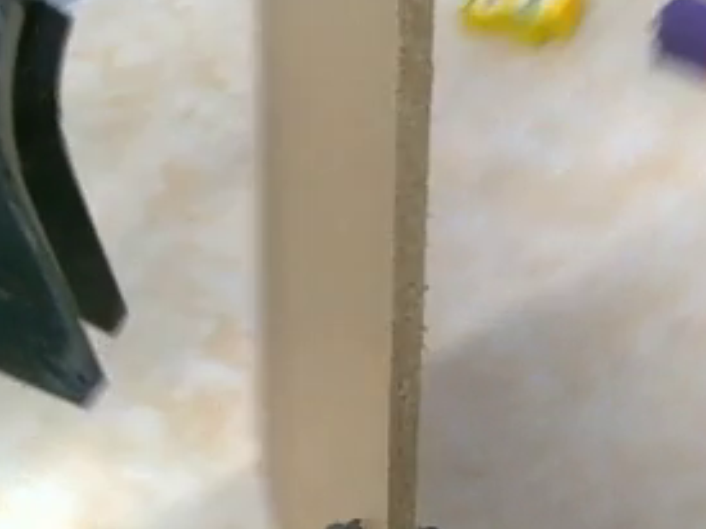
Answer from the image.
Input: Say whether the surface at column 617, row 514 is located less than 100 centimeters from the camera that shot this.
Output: Yes.
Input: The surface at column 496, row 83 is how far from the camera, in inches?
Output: 26 inches.
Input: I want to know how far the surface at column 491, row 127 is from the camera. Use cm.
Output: 65 centimeters.
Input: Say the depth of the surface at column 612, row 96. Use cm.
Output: 65 centimeters.
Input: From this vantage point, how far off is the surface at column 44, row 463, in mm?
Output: 557 millimeters.
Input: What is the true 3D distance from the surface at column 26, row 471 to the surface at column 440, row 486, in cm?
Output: 21 centimeters.
